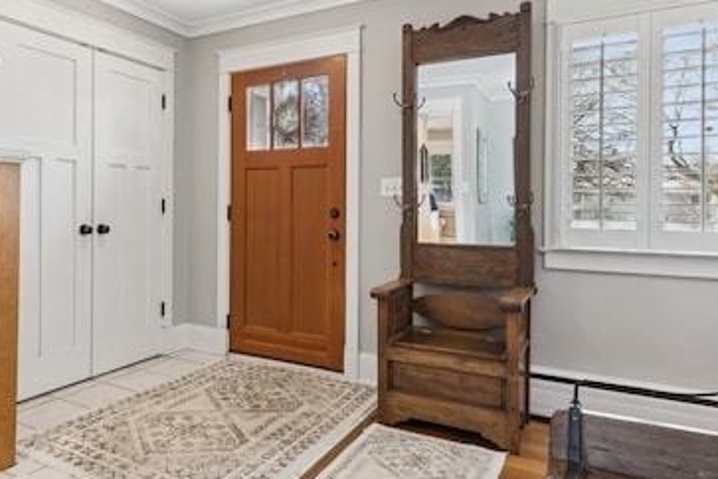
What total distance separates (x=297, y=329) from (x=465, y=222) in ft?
4.40

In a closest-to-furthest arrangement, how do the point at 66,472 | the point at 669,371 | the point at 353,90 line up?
the point at 66,472 → the point at 669,371 → the point at 353,90

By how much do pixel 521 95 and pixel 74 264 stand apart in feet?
8.78

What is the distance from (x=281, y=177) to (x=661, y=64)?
217 cm

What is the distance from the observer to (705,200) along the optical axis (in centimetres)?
273

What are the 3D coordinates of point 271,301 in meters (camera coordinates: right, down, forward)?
(-0.63, 0.43, 3.70)

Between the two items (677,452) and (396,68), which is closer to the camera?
(677,452)

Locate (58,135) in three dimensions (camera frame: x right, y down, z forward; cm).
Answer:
(-175, -60, 284)

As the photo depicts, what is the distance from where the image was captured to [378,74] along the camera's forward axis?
333 centimetres

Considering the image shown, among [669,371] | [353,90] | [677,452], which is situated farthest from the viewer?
[353,90]

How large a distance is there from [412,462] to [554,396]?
98cm

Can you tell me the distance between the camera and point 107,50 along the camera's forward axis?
3.13m

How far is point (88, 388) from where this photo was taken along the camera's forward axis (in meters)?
2.96

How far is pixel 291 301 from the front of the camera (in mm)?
3647

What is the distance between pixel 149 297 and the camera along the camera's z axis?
3.59 meters

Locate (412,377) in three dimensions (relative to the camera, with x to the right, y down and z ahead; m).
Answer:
(0.23, 0.67, 2.74)

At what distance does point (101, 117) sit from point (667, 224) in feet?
10.3

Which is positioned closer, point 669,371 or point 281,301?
point 669,371

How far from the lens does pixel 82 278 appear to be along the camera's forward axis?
3.04m

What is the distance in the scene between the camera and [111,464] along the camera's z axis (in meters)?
2.13

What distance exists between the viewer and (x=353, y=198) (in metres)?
3.43

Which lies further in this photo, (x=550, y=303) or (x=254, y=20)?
(x=254, y=20)

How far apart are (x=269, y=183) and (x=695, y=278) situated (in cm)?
239
